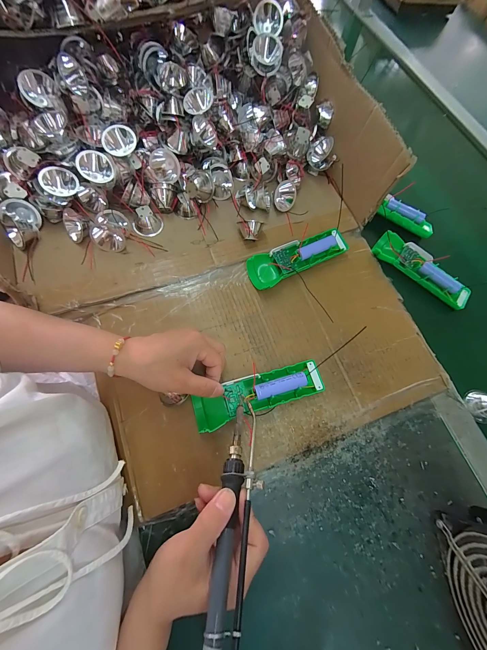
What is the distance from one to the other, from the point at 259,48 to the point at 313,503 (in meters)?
0.588

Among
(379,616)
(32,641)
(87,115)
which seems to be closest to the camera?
(32,641)

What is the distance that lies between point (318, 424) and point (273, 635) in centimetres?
20.4

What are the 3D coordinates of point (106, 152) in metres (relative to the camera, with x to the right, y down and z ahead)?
(-0.176, -0.221, 0.341)

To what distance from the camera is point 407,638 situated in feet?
0.857

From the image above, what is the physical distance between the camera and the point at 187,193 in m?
0.382

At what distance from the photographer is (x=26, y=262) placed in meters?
0.340

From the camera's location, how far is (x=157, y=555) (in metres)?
0.220

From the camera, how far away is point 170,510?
0.291m

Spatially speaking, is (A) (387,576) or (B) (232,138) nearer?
(A) (387,576)

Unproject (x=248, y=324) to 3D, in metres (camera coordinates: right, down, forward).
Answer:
(0.007, -0.001, 0.368)

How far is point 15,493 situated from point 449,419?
1.439ft

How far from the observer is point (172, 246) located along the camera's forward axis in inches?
15.21

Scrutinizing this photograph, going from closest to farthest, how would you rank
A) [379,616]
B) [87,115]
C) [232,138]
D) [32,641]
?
[32,641] < [379,616] < [87,115] < [232,138]

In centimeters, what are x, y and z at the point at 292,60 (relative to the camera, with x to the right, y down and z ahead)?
(7.0, -37.9, 38.2)

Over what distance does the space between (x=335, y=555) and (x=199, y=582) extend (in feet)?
0.549

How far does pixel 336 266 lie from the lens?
1.335 feet

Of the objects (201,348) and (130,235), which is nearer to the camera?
(201,348)

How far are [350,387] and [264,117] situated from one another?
1.322ft

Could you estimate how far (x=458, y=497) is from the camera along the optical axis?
309mm

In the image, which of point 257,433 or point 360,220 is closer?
point 257,433

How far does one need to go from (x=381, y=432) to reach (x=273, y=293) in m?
0.227

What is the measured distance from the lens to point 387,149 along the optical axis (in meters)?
0.343
